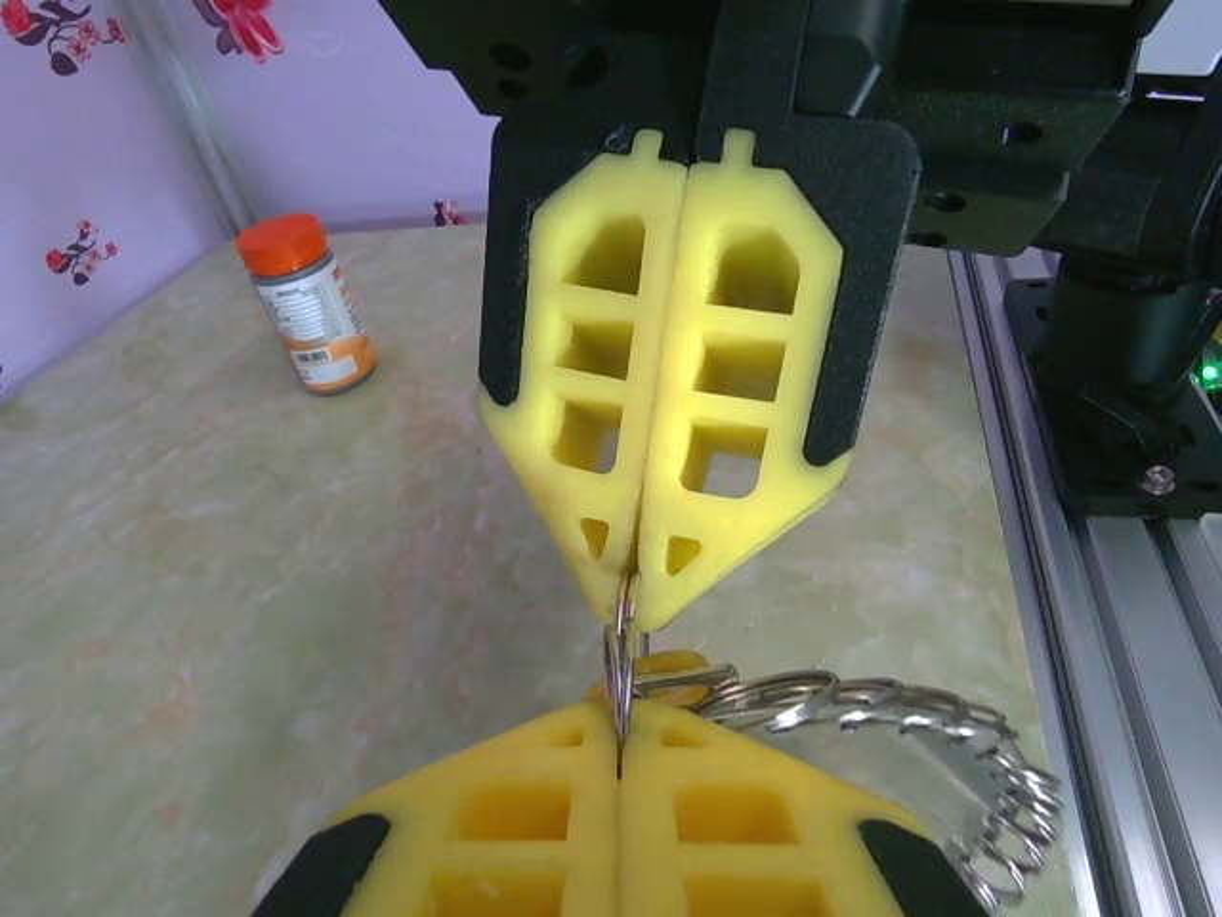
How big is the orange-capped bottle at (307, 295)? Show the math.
True size ≈ 11.5 cm
Opposite edges: (272, 221), (351, 388)
Size in the image = √((351 - 272)² + (388 - 221)²) = 185 px
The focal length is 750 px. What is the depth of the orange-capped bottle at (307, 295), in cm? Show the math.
Distance from the camera = focal length × true size / size in the image = 750 × 11.5 / 185 = 46.6 cm
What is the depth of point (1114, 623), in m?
0.28
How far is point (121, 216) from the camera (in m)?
0.71
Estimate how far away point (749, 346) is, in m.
0.09
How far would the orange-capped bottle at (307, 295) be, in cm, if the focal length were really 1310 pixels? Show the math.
Distance from the camera = focal length × true size / size in the image = 1310 × 11.5 / 185 = 81.4 cm
